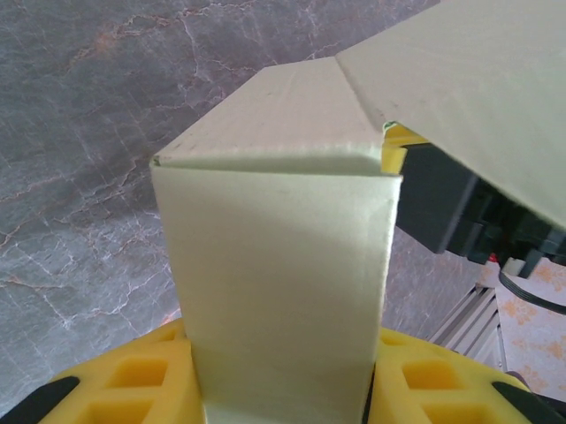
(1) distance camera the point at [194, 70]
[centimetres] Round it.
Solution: Looks like 25cm.
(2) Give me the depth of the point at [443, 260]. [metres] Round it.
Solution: Depth: 0.51m.
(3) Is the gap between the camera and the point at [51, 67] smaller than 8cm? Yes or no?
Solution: no
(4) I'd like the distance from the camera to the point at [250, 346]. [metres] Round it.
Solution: Estimated at 0.07m.
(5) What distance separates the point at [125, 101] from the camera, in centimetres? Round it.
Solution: Maybe 21cm.
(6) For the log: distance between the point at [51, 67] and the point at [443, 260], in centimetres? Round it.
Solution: About 51cm.
